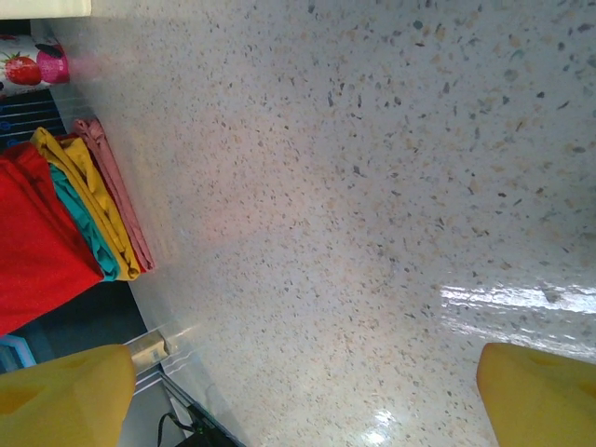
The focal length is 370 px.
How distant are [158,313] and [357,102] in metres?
0.561

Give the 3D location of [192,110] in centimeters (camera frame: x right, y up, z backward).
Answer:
(-7.6, 8.3, -25.8)

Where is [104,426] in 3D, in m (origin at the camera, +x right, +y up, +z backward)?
(-0.044, -0.045, -0.081)

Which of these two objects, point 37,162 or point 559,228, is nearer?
point 559,228

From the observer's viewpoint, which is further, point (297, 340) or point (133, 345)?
point (133, 345)

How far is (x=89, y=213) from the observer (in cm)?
47.0

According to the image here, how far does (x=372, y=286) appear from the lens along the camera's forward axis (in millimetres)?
173

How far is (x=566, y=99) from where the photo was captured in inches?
3.64

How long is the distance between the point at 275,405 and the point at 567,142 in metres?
0.311

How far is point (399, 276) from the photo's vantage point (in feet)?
0.516

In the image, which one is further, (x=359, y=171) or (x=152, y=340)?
(x=152, y=340)

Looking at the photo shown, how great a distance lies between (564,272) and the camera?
106 mm

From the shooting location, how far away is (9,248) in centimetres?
41.5

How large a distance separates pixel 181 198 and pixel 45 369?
0.271m

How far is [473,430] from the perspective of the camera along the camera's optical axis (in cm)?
15.4

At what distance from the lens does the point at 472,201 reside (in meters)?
0.121

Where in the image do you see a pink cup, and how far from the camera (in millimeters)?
[43,65], 489 millimeters

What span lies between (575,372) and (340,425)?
204 millimetres
